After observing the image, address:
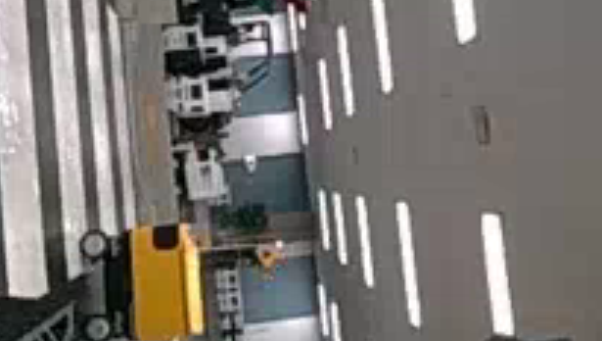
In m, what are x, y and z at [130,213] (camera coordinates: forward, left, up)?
(5.994, 1.588, -0.391)

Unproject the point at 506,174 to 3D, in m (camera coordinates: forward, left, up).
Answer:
(3.901, -1.257, -0.023)

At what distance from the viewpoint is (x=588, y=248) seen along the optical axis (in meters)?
3.035

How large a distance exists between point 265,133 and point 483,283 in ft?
36.177

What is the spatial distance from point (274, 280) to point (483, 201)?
11.572 m

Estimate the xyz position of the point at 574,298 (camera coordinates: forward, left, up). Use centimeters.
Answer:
(325.0, -138.0, -64.3)

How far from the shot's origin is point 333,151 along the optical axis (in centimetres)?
1097.3

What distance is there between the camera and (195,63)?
9.361 metres

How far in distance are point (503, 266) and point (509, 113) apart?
100.7 centimetres

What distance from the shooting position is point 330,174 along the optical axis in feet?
37.935

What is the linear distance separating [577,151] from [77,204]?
3051mm

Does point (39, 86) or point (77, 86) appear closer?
point (39, 86)

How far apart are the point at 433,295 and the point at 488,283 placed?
1.427 metres

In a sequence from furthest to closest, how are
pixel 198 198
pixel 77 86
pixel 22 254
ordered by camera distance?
pixel 198 198
pixel 77 86
pixel 22 254

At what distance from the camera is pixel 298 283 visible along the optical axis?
15.455m

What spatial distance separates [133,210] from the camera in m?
6.238

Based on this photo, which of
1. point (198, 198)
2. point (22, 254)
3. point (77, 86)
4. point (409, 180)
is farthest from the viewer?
point (198, 198)

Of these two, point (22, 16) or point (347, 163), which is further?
point (347, 163)

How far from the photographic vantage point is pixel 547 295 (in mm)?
3551

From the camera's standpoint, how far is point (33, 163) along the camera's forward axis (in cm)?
340.9

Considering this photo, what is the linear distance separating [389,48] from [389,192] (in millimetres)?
1667

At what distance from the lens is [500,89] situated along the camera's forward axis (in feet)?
12.631
